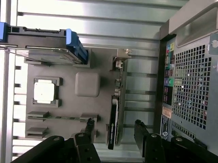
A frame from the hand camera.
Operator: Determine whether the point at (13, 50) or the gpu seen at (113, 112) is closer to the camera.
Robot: point at (13, 50)
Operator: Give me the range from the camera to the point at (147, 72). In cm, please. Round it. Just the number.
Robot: 31
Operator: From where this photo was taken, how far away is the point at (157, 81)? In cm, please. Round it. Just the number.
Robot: 29
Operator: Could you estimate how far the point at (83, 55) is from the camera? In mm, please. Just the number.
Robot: 230
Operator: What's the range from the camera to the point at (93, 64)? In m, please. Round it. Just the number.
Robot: 0.29
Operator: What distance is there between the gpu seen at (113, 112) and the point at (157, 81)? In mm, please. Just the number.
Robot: 127
